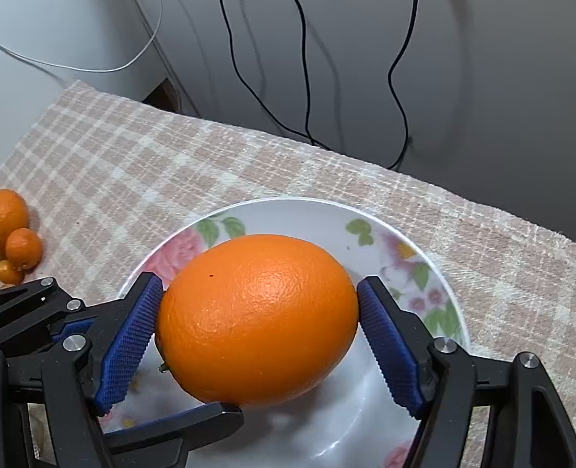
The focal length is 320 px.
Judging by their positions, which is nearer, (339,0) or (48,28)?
(339,0)

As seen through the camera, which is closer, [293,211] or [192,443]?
[192,443]

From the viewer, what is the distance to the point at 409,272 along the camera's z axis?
0.14m

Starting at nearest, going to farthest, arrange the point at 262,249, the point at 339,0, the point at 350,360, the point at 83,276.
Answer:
the point at 262,249, the point at 350,360, the point at 83,276, the point at 339,0

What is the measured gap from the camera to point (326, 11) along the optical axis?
28.6 centimetres

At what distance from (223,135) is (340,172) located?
0.10m

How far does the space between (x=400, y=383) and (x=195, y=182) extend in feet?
0.64

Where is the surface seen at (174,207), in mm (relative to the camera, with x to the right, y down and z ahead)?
(-80, -18, 218)

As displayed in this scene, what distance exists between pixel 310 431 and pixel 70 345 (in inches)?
4.58

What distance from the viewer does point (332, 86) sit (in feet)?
1.26

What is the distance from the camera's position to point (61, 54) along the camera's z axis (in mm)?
332

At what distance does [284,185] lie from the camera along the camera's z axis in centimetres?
21.0

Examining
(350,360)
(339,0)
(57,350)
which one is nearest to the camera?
(57,350)

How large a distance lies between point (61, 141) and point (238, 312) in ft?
1.13

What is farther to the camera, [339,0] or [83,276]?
[339,0]

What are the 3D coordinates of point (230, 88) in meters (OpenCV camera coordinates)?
(-0.094, -0.243, 0.491)

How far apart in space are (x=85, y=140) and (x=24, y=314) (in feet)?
0.78

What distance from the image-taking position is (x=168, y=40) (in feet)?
1.46

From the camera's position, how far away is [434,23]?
23.5cm

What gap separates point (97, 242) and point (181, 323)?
169 millimetres

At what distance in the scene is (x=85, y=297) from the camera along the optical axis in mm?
198

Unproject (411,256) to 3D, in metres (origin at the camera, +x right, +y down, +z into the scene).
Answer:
(0.056, 0.011, 0.139)

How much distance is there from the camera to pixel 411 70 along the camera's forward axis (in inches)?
11.80
